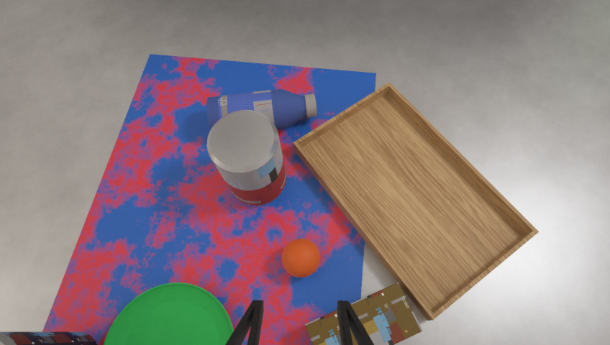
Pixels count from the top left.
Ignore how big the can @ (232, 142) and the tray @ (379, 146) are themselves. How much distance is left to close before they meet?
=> 2.5 cm
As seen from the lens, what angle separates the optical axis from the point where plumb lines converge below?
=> 24 degrees
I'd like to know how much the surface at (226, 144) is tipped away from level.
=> 0 degrees
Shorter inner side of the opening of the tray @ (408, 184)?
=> 15.1 cm
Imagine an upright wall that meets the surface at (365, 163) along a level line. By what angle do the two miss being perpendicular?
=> 0 degrees
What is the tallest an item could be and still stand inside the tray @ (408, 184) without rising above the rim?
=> 1.7 cm
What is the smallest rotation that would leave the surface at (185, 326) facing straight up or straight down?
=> 0 degrees
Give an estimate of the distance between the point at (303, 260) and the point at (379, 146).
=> 18.7 cm
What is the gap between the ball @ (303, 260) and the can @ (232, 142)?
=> 6.1 cm
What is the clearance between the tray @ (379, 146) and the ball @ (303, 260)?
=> 5.4 cm
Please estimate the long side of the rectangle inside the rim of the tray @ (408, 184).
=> 24.9 cm
